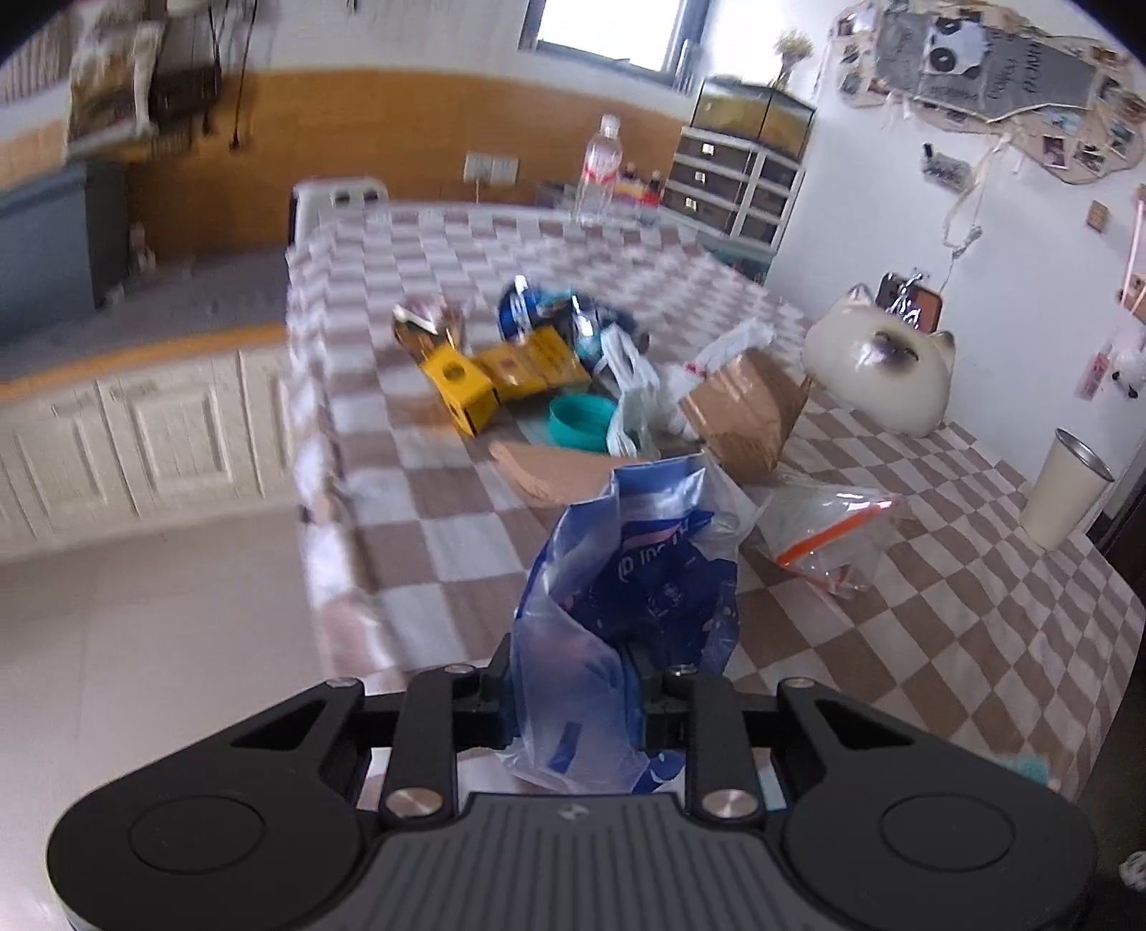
Prompt: If this photo were cut into a left photo and a right photo, which one, right or left, would the white cat-shaped ornament mostly be missing from?
Response: left

Prompt: If you cut the picture in two and binned the half without the white cat-shaped ornament, which half, right or left, did you bin?
Response: left

Prompt: If your backpack had only a little room left, which would be easier to squeeze in: the white cat-shaped ornament or the yellow box at (463, 386)?
Response: the yellow box

